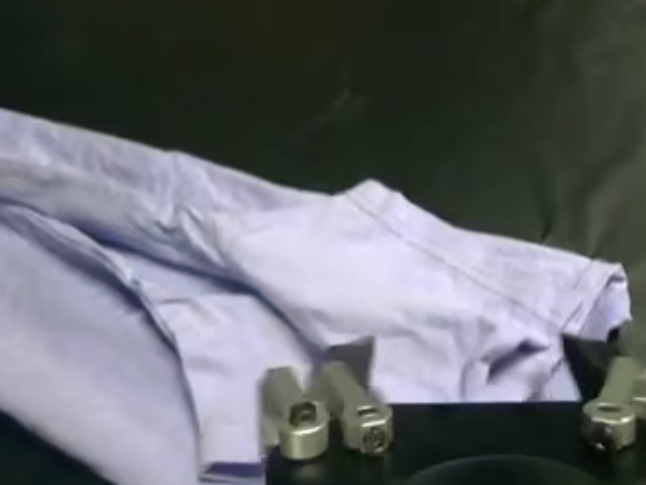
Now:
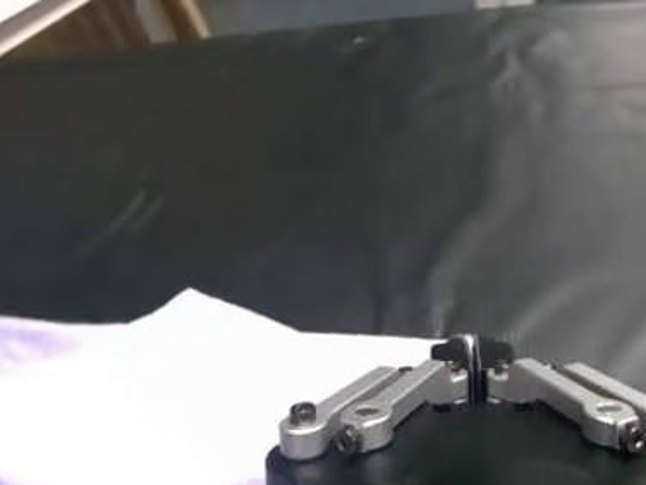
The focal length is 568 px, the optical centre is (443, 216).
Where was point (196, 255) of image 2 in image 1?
[393, 149]
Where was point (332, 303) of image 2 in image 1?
[505, 208]
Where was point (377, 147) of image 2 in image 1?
[545, 90]
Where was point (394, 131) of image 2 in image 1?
[560, 79]
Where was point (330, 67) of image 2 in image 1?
[504, 9]
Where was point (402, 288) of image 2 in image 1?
[562, 208]
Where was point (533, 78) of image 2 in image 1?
out of view
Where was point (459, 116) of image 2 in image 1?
[619, 77]
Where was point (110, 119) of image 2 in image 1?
[309, 19]
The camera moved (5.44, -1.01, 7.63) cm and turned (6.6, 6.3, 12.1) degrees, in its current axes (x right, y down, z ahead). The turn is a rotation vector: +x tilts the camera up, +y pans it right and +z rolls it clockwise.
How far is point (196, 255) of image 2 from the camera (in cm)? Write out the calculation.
Match in image 1: (393, 149)
Lens distortion: small
Corrected for the turn = (393, 149) rotated by (-6.6, -6.3, -12.1) degrees = (324, 232)
Parallax in x = 324 − 196 = 128 px
Pixels from centre = 324 − 443 = -119 px
Depth = (focal length × move right − pixels from centre × move ahead) ÷ parallax = (568 × 5.44 − (-119) × 7.63) ÷ 128 = (3089.92 − (-907.97)) ÷ 128 = 3997.89 ÷ 128 = 31.2 cm
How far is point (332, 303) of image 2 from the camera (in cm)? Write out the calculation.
Match in image 1: (505, 208)
Lens distortion: small
Corrected for the turn = (505, 208) rotated by (-6.6, -6.3, -12.1) degrees = (447, 267)
Parallax in x = 447 − 332 = 115 px
Pixels from centre = 447 − 443 = 4 px
Depth = (focal length × move right − pixels from centre × move ahead) ÷ parallax = (568 × 5.44 − 4 × 7.63) ÷ 115 = (3089.92 − 30.52) ÷ 115 = 3059.4 ÷ 115 = 26.6 cm
